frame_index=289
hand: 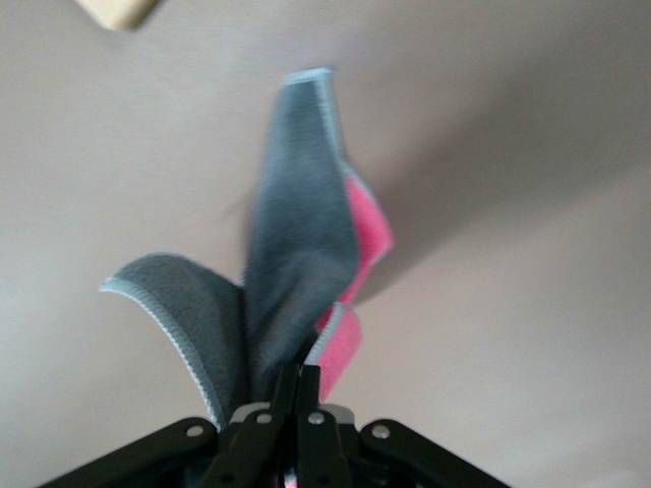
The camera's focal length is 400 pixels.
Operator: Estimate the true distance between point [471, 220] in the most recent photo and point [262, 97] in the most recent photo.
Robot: About 15.3 cm, straight-line.
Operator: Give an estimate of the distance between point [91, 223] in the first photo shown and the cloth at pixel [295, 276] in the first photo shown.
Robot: Straight line: 16.0 cm.
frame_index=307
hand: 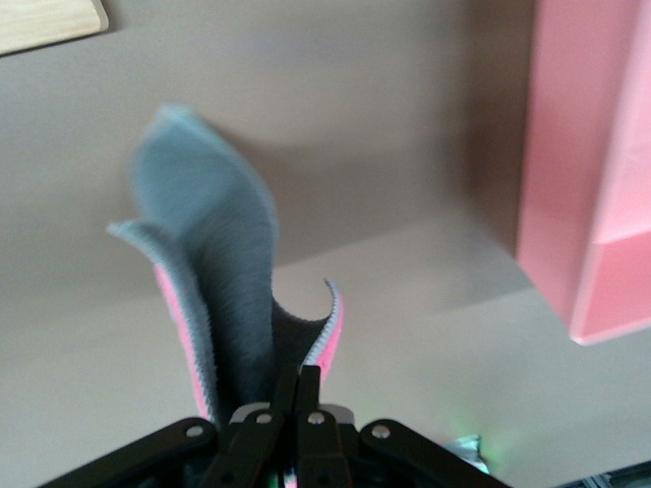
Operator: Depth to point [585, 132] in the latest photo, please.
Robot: Looks like 25.5 cm.
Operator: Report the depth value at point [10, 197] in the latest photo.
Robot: Roughly 28.3 cm.
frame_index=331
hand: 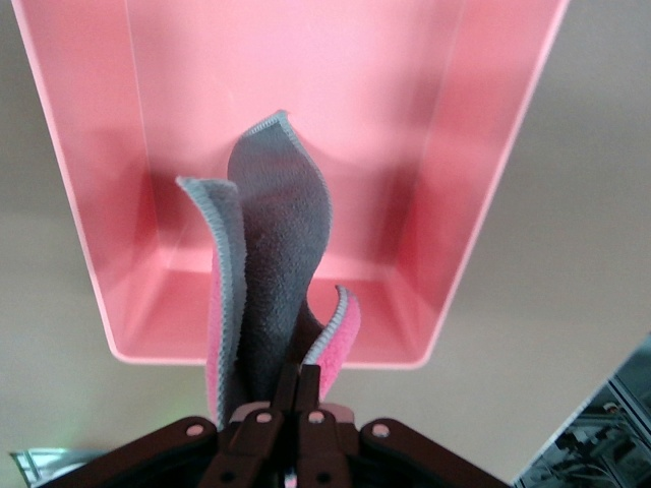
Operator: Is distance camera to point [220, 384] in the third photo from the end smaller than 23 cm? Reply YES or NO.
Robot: YES.
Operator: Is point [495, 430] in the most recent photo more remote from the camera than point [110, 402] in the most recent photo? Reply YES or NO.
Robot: YES.
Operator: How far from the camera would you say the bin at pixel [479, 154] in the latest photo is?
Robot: About 25.2 cm.
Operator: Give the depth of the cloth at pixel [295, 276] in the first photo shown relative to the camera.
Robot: Estimated at 22.1 cm.
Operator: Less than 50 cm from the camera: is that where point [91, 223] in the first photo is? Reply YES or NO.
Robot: YES.
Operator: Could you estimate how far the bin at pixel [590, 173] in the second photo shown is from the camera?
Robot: It's about 25.9 cm away.
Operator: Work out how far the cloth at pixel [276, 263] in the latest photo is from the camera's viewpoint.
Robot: About 18.6 cm.
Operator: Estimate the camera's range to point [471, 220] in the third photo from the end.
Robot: Roughly 25.9 cm.
